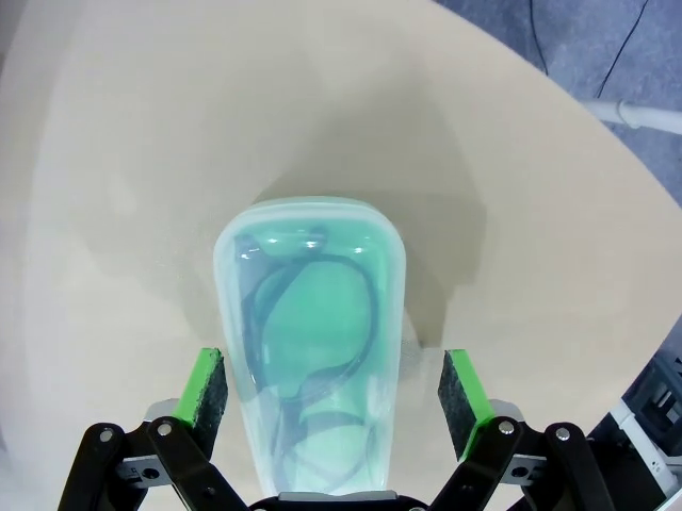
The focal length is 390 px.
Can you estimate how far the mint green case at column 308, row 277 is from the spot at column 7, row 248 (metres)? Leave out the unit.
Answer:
0.15
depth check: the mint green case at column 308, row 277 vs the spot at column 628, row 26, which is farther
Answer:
spot at column 628, row 26
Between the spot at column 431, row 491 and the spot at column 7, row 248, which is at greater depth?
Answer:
spot at column 431, row 491
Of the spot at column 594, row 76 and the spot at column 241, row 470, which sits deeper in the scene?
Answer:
spot at column 594, row 76
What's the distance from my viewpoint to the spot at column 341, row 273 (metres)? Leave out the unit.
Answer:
0.13
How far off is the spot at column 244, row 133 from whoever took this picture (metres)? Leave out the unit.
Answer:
0.12
